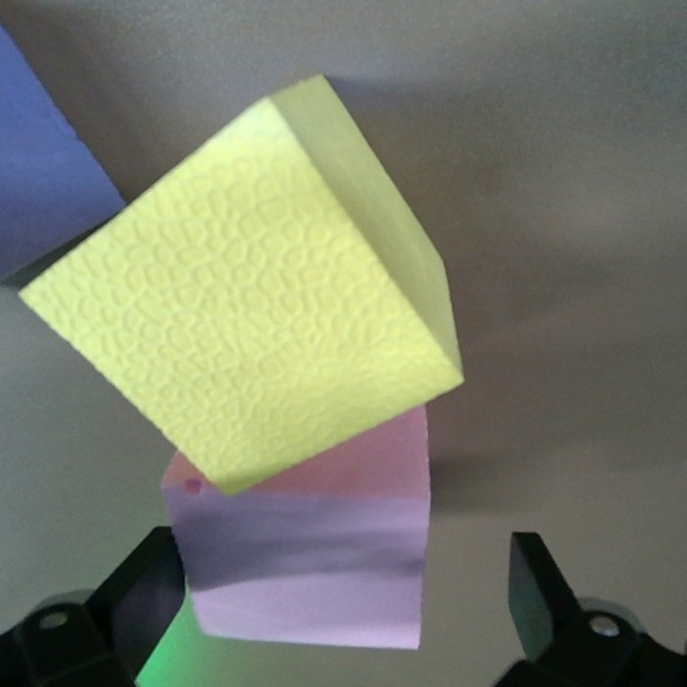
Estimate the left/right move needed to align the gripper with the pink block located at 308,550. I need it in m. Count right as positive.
-0.008
